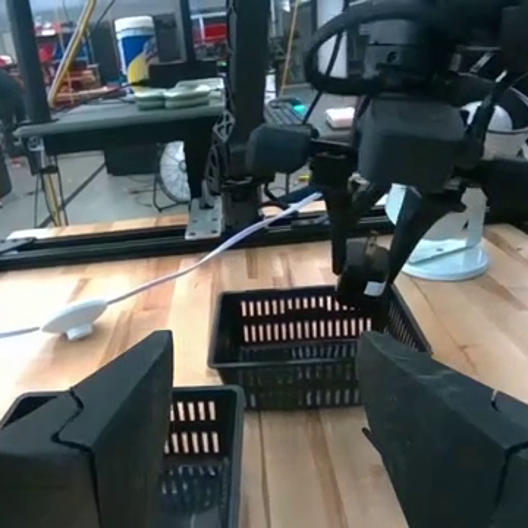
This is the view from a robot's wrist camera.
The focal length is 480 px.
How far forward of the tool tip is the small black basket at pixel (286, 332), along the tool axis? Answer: Looks like 299 mm.
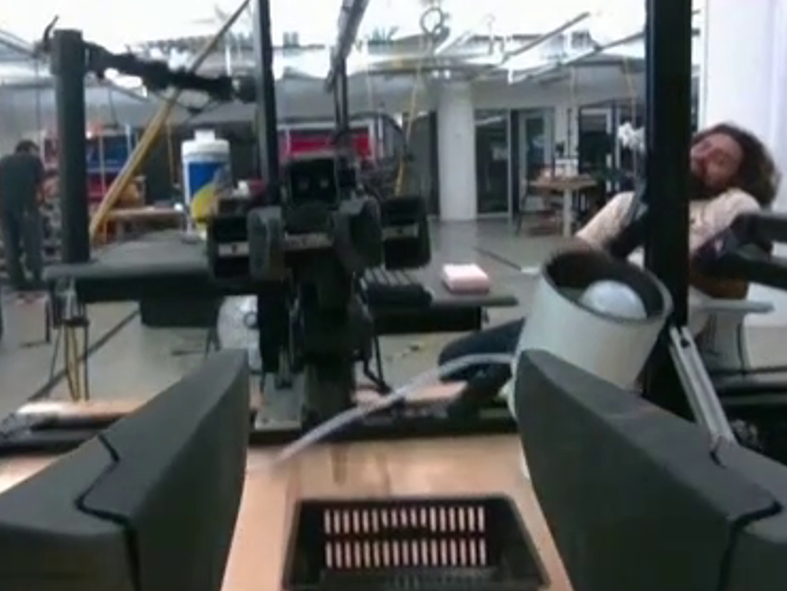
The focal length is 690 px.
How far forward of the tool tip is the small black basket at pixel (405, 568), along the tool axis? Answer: Looks like 295 mm.
